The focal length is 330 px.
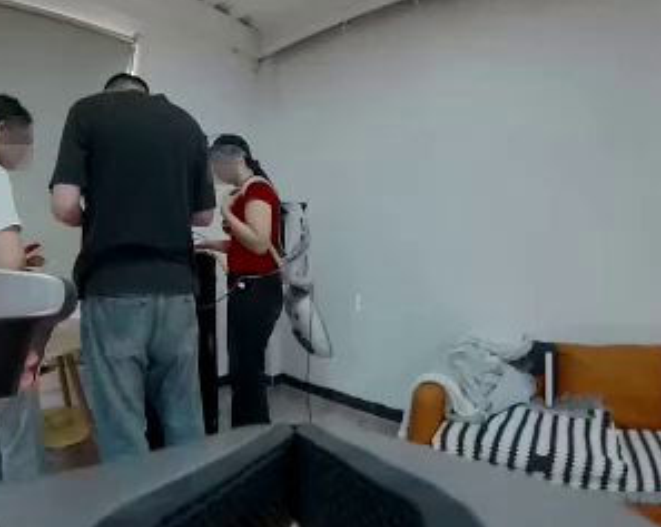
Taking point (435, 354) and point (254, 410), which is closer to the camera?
point (254, 410)

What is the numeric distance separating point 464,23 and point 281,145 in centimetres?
148.7

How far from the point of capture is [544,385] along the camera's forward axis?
1.29 metres

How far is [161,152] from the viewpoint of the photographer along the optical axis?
32.75 inches

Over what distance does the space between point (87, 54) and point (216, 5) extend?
0.98 meters

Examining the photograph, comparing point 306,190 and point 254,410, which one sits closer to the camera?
point 254,410

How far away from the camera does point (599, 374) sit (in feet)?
3.85

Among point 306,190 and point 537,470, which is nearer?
point 537,470

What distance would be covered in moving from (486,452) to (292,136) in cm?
224.5

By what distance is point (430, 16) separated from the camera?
5.743ft

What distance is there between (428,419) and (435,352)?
596mm

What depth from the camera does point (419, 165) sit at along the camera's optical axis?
6.038 ft

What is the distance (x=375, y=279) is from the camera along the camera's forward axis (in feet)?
6.59

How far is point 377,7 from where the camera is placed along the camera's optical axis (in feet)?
6.01

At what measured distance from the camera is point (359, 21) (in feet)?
6.68

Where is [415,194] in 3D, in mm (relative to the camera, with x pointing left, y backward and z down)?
(-478, -1858, -386)

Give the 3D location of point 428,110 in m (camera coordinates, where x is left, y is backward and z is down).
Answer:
(-0.568, -1.798, -0.868)
